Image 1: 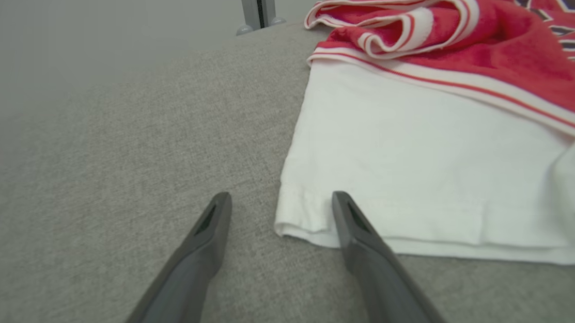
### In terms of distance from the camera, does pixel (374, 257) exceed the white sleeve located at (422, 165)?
no

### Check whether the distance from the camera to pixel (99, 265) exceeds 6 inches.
no

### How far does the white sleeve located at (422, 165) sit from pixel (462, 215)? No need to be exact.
1 inch

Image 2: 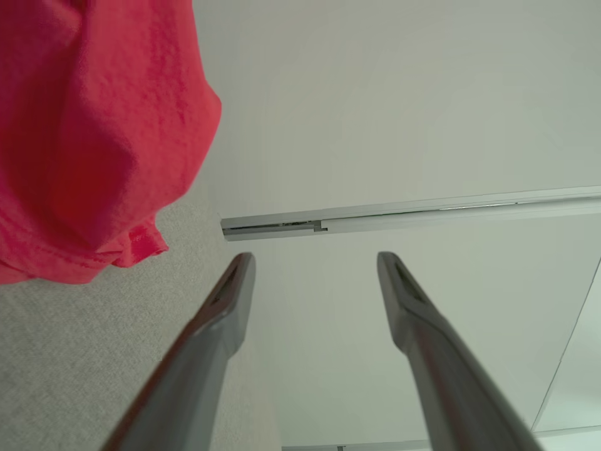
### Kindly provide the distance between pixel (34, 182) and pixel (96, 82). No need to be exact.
2 inches

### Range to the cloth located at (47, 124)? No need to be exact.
5 inches

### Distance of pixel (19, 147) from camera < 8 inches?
yes

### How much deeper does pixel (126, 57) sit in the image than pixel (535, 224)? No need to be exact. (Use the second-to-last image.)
16 inches

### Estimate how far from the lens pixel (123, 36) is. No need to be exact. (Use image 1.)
18 inches

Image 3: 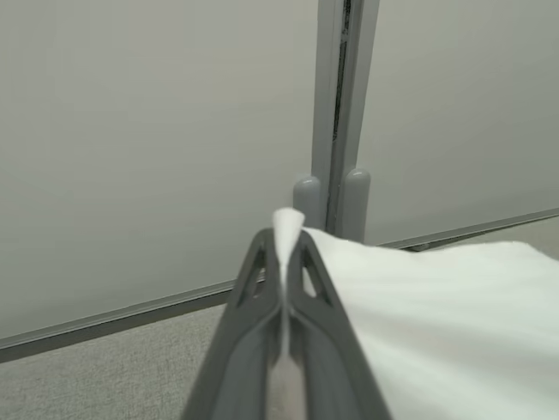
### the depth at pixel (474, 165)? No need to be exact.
25 inches

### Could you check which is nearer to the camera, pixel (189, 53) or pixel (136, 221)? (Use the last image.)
pixel (189, 53)

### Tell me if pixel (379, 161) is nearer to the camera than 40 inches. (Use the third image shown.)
yes

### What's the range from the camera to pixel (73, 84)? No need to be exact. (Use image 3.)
16 inches

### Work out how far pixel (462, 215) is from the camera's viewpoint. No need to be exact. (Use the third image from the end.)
4 inches

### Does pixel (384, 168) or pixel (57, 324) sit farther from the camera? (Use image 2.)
pixel (384, 168)

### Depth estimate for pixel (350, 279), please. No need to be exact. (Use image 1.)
3 inches

